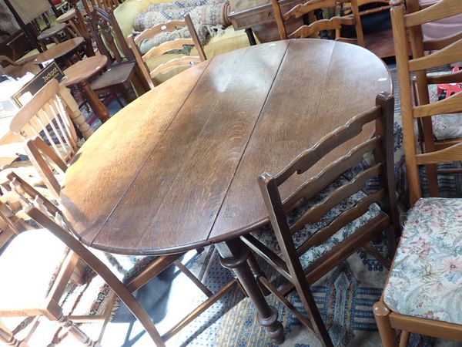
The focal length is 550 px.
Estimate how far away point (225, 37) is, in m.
4.579
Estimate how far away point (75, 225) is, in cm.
215.9
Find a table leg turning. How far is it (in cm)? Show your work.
Location: (250, 285)
Endpoints: (226, 241), (282, 341)
Size in pixels = √((282 - 226)² + (341 - 241)²) = 115 px
Actual size ≈ 46.8 cm
Depth = focal length · actual size / size in pixels = 550 · 46.8 / 115 = 223.8 cm
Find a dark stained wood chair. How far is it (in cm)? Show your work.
Location: (115, 58)
Endpoints: (97, 7), (128, 102)
Size in pixels = √((128 - 97)² + (102 - 7)²) = 100 px
Actual size ≈ 87.8 cm
Depth = focal length · actual size / size in pixels = 550 · 87.8 / 100 = 482.9 cm
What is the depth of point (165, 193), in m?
2.135
